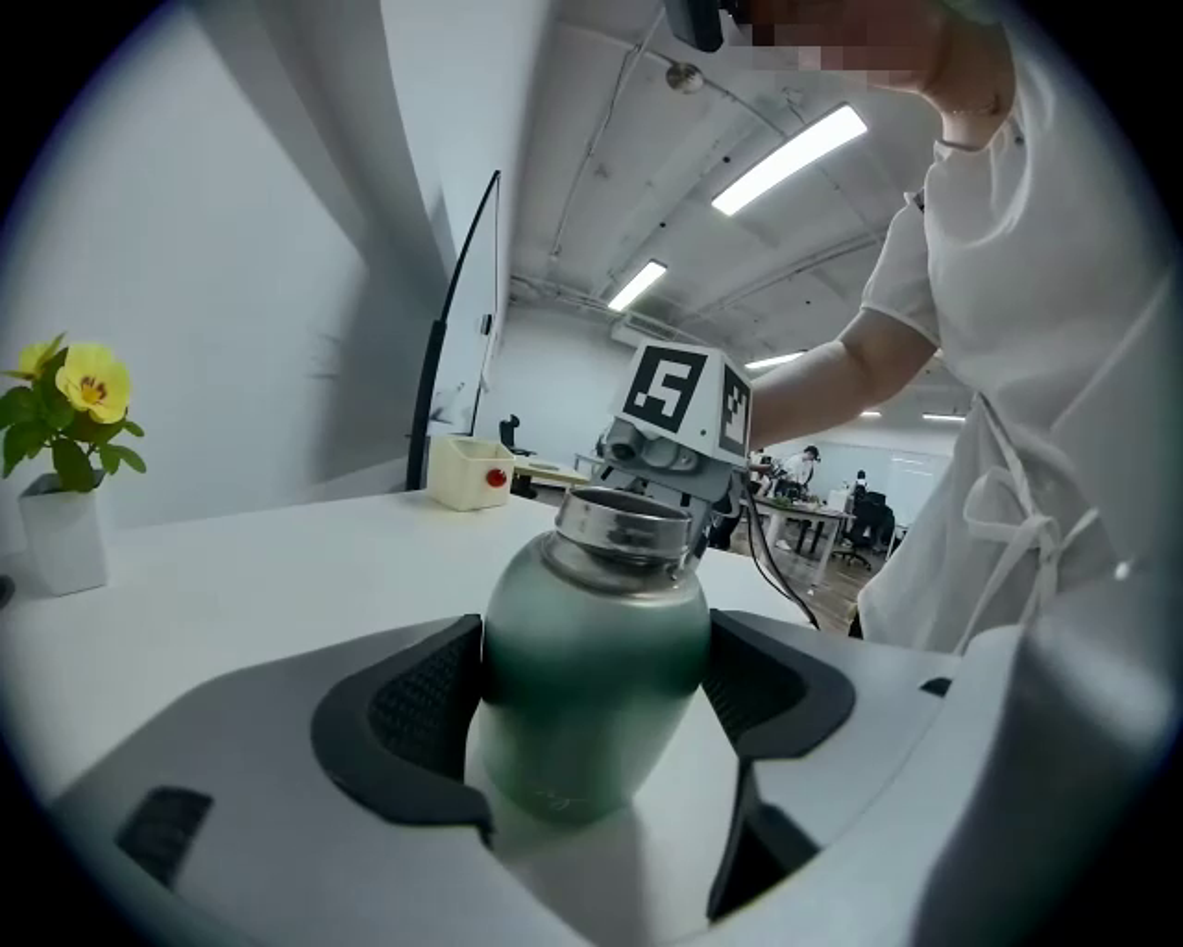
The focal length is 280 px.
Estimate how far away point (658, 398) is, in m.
0.176
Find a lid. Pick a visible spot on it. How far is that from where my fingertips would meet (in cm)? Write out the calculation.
Where the fingertips would meet: pixel (612, 603), depth ≈ 11.0 cm
Lid: pixel (597, 518), depth ≈ 8.0 cm
Ahead = object depth − fingertip depth = 8.0 − 11.0 = -3.0 cm
Right of the fingertips ≈ -0.7 cm
Down from the fingertips ≈ -4.1 cm
Total distance = √(ahead² + right² + down²) = √((-3.0)² + (-0.7)² + (-4.1)²) = 5.1 cm
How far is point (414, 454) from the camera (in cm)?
70.9
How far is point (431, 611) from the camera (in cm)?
17.7
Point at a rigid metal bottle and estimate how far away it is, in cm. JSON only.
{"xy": [597, 620], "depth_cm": 7.5}
